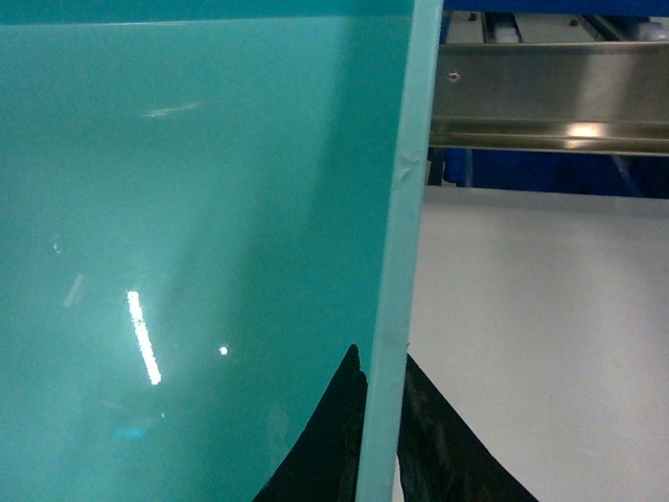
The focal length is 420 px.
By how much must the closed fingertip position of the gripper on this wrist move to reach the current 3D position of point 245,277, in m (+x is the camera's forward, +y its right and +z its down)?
(0.056, -0.045, -0.016)

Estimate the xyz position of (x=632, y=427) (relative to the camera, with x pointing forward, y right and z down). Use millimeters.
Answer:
(335, 226, 133)

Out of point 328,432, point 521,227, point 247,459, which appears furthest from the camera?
point 521,227

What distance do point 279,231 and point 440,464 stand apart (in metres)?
0.108

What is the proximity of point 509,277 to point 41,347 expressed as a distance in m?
0.382

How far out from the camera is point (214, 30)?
0.566 ft

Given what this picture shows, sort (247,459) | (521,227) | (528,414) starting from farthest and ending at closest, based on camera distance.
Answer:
(521,227) > (528,414) > (247,459)

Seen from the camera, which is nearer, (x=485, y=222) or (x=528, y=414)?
(x=528, y=414)

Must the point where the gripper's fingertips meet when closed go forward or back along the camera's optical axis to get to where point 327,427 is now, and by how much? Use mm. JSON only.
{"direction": "back", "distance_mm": 29}

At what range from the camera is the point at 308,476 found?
6.4cm

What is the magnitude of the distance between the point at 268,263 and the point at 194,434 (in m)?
0.065

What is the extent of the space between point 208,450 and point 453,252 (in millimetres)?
340

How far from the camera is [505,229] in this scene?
0.454m

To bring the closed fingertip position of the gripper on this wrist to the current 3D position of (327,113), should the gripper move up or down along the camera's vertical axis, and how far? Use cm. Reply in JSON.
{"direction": "up", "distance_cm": 7.7}

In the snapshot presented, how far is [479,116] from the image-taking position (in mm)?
420

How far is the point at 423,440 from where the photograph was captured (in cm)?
7.2

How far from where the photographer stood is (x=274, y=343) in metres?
0.151

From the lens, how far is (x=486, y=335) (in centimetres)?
40.5

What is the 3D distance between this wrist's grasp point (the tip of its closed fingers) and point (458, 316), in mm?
331

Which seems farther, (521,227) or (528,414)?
(521,227)

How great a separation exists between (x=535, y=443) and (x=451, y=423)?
31.2cm

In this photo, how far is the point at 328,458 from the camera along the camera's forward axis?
67 millimetres

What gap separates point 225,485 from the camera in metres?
0.143

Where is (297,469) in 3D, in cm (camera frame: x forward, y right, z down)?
(6.5, -0.7, 3.2)

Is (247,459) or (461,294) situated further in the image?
(461,294)

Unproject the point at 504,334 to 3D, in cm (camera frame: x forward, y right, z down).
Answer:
(40.5, 15.2, 7.2)

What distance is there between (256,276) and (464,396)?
0.273 m
